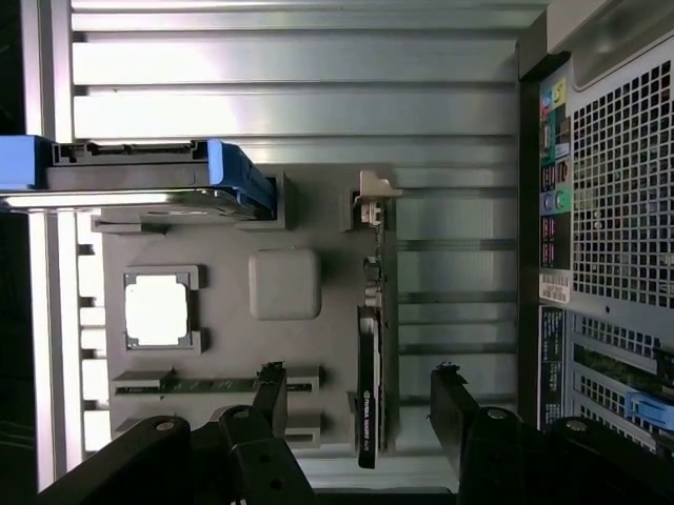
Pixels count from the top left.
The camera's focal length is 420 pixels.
the hard drive near (138, 174) depth value (centimeters): 15.7
the spot at (176, 235) distance from viewpoint (centimeters): 30.5
the spot at (156, 182) distance to camera (centimeters): 15.8
real distance the spot at (214, 375) to the spot at (542, 358) (centimeters): 24.2
closer: the spot at (522, 96) or the spot at (672, 278): spot at (672, 278)
the spot at (52, 247) depth value (centimeters): 31.1
